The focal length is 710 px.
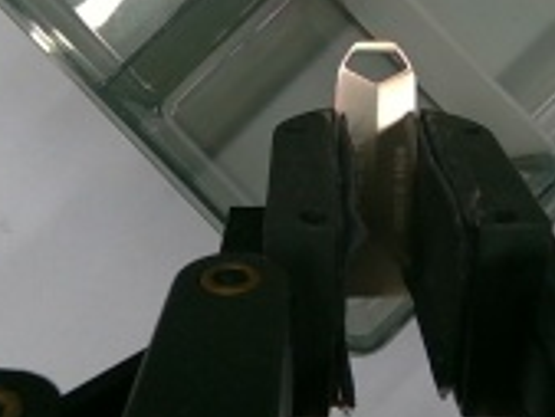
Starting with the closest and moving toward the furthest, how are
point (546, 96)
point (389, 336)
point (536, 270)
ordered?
point (536, 270) < point (389, 336) < point (546, 96)

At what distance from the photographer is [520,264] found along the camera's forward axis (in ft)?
0.24

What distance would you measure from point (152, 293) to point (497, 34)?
0.10m

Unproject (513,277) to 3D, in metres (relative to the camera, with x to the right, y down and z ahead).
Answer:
(0.025, 0.007, 0.075)

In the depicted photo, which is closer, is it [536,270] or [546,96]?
[536,270]

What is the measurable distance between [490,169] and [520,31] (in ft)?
0.28

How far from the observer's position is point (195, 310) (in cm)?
6.9

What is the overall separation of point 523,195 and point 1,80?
12.7 cm

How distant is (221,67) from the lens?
16.0 centimetres

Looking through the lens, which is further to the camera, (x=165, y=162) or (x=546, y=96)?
(x=546, y=96)

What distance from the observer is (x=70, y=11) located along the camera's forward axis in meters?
0.16

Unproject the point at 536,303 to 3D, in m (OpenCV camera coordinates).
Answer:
(0.028, 0.010, 0.075)

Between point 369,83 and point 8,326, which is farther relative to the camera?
point 8,326

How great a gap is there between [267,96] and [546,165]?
0.07m

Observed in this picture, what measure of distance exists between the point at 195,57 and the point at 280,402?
10.4cm

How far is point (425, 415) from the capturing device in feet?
0.52

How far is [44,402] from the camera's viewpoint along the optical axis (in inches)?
2.49

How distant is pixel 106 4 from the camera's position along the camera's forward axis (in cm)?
16.1

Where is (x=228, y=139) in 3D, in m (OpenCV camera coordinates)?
(-0.011, -0.016, 0.161)

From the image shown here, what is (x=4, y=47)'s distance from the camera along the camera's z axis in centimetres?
16.4

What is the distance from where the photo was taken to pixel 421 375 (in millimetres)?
158

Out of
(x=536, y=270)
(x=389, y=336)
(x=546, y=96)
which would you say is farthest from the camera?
(x=546, y=96)

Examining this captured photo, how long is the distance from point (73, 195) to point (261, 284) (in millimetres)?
103
